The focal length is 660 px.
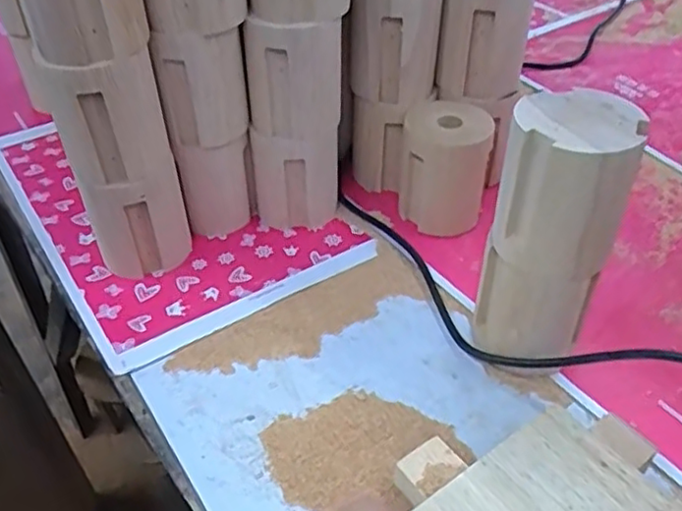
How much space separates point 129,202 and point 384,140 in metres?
0.251

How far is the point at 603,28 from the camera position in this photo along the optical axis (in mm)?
929

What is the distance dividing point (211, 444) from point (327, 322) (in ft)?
0.462

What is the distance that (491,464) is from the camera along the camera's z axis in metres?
0.412

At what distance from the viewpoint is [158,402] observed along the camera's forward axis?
48.4 centimetres

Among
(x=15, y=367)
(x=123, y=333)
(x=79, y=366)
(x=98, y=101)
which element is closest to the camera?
(x=98, y=101)

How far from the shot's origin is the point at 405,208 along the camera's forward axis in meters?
0.642

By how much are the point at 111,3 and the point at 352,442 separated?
342 mm

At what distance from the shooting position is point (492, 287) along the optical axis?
484mm

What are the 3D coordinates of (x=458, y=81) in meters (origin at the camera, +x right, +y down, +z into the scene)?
(0.109, -0.162, 0.617)

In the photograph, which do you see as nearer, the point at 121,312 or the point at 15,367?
the point at 121,312

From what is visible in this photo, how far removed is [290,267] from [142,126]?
0.577 ft

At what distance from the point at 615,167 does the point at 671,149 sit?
40.1cm

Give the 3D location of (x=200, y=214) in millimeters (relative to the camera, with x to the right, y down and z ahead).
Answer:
(-128, -37, 607)

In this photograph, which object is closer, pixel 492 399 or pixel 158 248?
pixel 492 399

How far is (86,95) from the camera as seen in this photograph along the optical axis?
471 mm

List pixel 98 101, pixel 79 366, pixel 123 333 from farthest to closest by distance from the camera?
pixel 79 366, pixel 123 333, pixel 98 101

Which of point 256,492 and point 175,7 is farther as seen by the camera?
point 175,7

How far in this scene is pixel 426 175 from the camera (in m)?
0.584

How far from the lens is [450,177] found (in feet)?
1.874

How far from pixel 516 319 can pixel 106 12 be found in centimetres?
35.5

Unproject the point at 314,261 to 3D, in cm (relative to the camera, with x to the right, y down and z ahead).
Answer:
(-2.4, 0.6, 60.2)

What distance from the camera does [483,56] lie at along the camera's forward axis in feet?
1.954
